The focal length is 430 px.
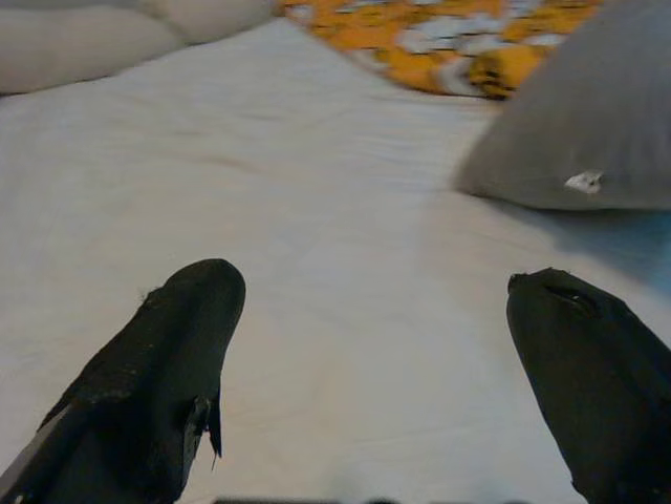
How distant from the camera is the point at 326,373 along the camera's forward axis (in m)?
0.313

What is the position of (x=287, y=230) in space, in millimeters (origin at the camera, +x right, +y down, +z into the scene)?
(-52, -23, 440)

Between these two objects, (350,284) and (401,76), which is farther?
(401,76)

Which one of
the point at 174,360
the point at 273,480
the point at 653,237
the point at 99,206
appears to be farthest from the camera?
the point at 99,206

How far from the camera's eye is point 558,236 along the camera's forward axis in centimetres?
37.7

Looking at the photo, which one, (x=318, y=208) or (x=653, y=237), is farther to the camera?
(x=318, y=208)

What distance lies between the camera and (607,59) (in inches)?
13.37

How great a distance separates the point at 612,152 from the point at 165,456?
14.04 inches

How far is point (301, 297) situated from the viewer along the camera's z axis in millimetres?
371

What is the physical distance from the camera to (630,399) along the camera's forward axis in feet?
0.210

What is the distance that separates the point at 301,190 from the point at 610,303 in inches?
16.93

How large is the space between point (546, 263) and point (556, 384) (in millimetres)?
306

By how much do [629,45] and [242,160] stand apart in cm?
42.0

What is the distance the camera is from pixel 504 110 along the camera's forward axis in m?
0.406

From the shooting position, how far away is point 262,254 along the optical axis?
0.419 metres

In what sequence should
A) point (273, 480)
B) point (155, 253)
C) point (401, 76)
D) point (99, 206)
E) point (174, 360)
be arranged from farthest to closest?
point (401, 76) → point (99, 206) → point (155, 253) → point (273, 480) → point (174, 360)

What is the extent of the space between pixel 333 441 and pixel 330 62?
67.9 centimetres

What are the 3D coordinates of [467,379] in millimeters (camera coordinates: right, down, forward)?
(88, 86, 295)

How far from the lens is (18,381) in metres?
0.342

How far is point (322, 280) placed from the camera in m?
0.381

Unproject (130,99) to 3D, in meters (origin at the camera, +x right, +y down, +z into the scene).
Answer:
(-0.387, -0.286, 0.793)

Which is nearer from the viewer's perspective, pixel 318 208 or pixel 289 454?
pixel 289 454

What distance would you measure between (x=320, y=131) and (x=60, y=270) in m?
0.349
